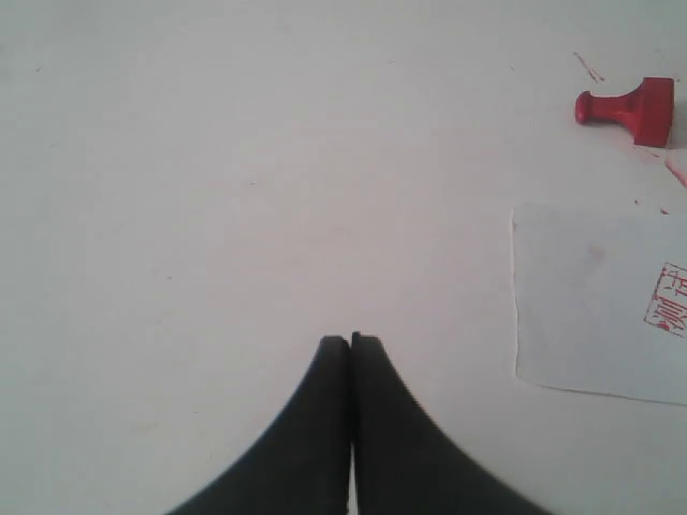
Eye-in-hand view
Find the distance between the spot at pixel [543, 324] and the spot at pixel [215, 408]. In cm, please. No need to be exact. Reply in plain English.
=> A string stretched from the spot at pixel [543, 324] to the spot at pixel [215, 408] would measure 15 centimeters.
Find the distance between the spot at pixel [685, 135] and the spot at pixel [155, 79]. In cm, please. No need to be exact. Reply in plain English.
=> A string stretched from the spot at pixel [685, 135] to the spot at pixel [155, 79] would measure 36 centimeters.
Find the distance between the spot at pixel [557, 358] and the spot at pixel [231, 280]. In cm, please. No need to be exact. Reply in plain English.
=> A string stretched from the spot at pixel [557, 358] to the spot at pixel [231, 280] would measure 16 centimeters.
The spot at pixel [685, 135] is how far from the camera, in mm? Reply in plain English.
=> The depth of the spot at pixel [685, 135] is 323 millimeters.
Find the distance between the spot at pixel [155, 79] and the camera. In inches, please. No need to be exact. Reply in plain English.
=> The distance from the camera to the spot at pixel [155, 79] is 16 inches.
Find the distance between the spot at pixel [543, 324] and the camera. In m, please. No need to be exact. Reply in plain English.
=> The spot at pixel [543, 324] is at a depth of 0.24 meters.
